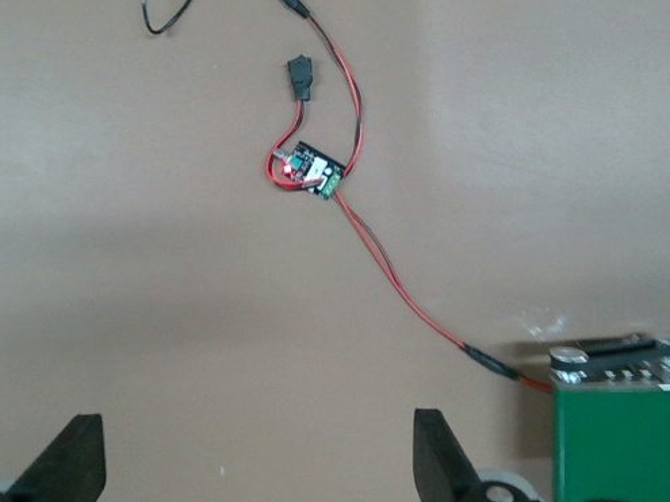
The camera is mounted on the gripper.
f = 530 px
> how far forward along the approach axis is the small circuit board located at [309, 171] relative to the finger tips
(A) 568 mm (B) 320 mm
B
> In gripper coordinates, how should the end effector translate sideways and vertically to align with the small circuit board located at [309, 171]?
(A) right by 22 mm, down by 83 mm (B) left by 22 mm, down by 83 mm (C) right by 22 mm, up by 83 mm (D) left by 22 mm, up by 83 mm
C
